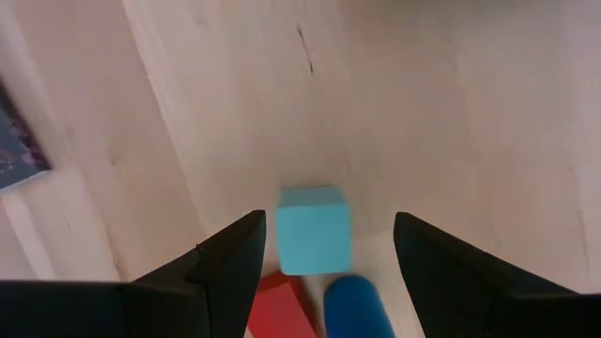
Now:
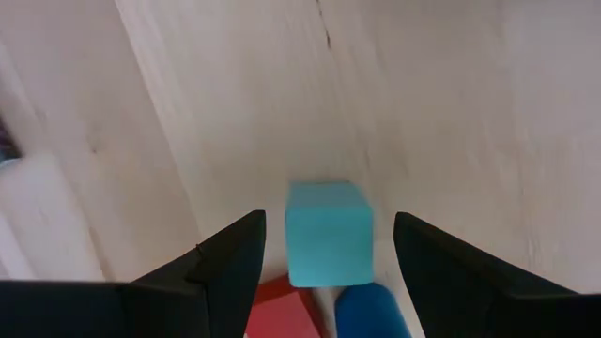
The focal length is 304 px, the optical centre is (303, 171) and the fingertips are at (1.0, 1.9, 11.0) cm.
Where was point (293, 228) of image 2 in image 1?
[283, 225]
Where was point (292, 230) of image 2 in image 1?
[282, 227]
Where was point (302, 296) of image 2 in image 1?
[293, 286]
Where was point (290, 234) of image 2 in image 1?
[281, 230]
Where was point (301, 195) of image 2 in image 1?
[291, 197]
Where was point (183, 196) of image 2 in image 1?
[189, 200]
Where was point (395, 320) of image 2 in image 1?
[378, 310]
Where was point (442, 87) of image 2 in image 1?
[407, 104]
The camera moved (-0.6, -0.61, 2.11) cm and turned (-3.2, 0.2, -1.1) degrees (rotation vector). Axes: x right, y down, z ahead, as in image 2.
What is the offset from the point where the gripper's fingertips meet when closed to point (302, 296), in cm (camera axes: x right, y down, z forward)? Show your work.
Same point in image 1: (293, 286)
Lens distortion: small
Without the rotation = (293, 286) rotated by (3.2, -0.2, 1.1) degrees = (290, 267)
Shift in y = 267 - 296 = -29 px
Pixels from centre = 267 - 171 = 96 px
Depth = (focal length × move down - pixels from centre × move ahead) / shift = (304 × (-0.61) - 96 × 2.11) / (-29) = (-185.44 - 202.56) / (-29) = -388 / (-29) = 13.4 cm
Right of the camera = (x - centre x) × depth / focal length = (302 - 303) × 13.4 / 304 = 0.0 cm
Down from the camera = (y - centre y) × depth / focal length = (296 - 171) × 13.4 / 304 = 5.5 cm
From the fingertips = (right, down, depth) - fingertips = (0.0, 5.5, 13.4) - (1.0, 1.9, 11.0) = (-1.0, 3.6, 2.4) cm
Is that point where the fingertips would close? no
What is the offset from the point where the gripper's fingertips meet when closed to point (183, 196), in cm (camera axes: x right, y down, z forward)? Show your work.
Same point in image 1: (189, 200)
Lens distortion: small
Without the rotation = (189, 200) rotated by (3.2, -0.2, 1.1) degrees = (188, 181)
Shift in y = 181 - 196 = -15 px
Pixels from centre = 181 - 171 = 10 px
Depth = (focal length × move down - pixels from centre × move ahead) / shift = (304 × (-0.61) - 10 × 2.11) / (-15) = (-185.44 - 21.1) / (-15) = -206.54 / (-15) = 13.8 cm
Right of the camera = (x - centre x) × depth / focal length = (183 - 303) × 13.8 / 304 = -5.4 cm
Down from the camera = (y - centre y) × depth / focal length = (196 - 171) × 13.8 / 304 = 1.1 cm
From the fingertips = (right, down, depth) - fingertips = (-5.4, 1.1, 13.8) - (1.0, 1.9, 11.0) = (-6.4, -0.8, 2.8) cm
Is that point where the fingertips would close? no
